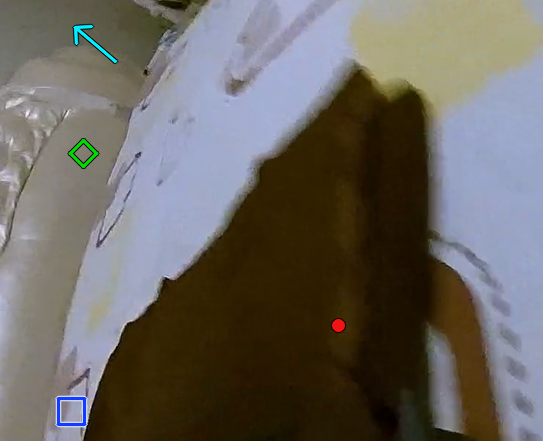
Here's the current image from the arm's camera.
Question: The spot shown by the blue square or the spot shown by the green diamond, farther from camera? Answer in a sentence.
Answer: Of the spot shown by the blue square and the spot shown by the green diamond, the one sitting further away is the spot shown by the green diamond.

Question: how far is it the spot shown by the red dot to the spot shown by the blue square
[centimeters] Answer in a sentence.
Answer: The spot shown by the red dot and the spot shown by the blue square sit about 75.8 cm from each other.

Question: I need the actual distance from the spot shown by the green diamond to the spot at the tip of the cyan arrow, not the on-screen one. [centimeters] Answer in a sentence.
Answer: The direct distance between the spot shown by the green diamond and the spot at the tip of the cyan arrow works out to 113.7 cm.

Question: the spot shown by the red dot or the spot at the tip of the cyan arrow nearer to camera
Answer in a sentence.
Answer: Out of the spot shown by the red dot and the spot at the tip of the cyan arrow, closest to the camera is the spot shown by the red dot.

